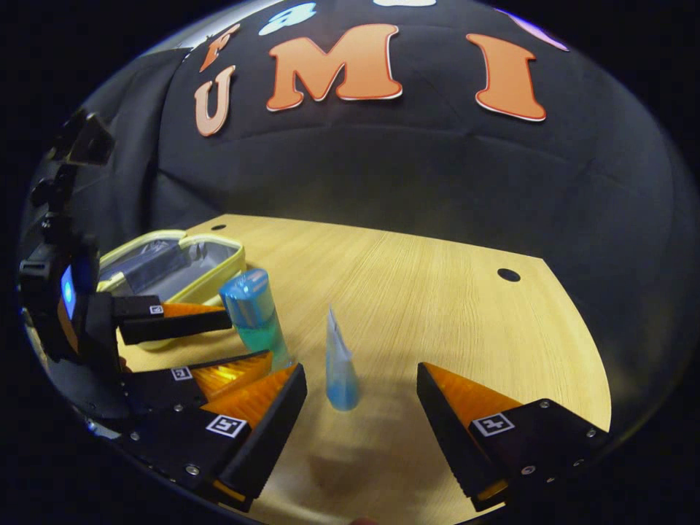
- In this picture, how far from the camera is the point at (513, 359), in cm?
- 22 cm
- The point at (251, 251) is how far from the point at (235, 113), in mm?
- 486 mm
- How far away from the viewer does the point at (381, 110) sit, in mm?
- 394 mm
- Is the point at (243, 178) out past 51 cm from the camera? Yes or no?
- yes
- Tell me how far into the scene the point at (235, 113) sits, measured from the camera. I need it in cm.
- 49 cm
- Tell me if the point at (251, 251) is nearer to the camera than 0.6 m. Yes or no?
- yes
